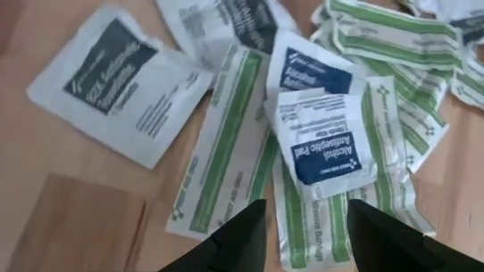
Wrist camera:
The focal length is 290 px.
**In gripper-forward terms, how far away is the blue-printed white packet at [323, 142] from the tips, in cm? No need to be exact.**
3 centimeters

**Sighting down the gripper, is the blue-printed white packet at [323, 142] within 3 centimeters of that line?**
Yes

